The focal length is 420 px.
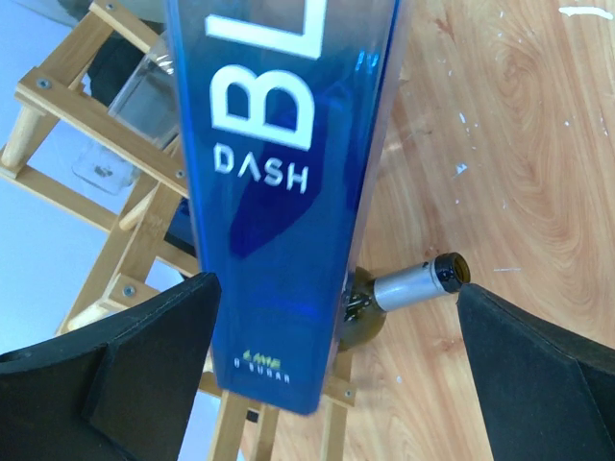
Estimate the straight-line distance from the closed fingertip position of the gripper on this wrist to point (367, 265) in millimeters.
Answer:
287

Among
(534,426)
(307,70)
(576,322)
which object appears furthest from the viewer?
(576,322)

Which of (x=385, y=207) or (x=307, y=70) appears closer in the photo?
(x=307, y=70)

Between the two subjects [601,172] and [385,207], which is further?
[385,207]

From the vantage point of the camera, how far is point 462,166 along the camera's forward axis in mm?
343

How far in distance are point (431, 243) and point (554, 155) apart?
0.417 feet

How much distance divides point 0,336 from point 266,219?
530mm

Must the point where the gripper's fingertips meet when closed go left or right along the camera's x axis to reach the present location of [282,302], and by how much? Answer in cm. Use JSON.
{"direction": "left", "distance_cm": 2.1}

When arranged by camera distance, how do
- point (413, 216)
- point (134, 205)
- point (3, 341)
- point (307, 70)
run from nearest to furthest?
1. point (307, 70)
2. point (413, 216)
3. point (134, 205)
4. point (3, 341)

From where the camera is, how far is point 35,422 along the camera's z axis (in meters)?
0.065

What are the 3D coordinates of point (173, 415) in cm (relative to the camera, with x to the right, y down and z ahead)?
(-3.6, 5.0, 11.4)

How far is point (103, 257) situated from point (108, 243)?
16 mm

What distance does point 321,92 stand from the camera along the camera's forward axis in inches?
4.67

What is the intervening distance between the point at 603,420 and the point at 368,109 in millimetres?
91

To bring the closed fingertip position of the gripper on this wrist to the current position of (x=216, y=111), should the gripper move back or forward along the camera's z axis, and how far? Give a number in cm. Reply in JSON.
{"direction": "back", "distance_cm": 1.9}

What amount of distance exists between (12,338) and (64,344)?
551 mm

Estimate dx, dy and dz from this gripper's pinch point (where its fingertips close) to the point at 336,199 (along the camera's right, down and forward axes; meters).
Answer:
(-0.001, -0.030, -0.011)

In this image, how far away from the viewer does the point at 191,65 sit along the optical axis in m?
0.124

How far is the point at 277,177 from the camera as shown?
0.138 m

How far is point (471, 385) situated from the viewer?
1.249ft

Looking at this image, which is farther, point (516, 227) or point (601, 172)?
point (516, 227)

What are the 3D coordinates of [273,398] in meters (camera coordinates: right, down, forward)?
(-0.017, 0.084, 0.209)

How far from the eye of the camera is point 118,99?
0.340 meters

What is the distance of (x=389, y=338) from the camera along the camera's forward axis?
0.431 meters

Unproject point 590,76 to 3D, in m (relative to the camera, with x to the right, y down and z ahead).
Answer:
(0.196, -0.107, 0.271)

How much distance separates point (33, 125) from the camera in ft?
1.039

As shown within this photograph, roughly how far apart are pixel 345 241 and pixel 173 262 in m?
0.324
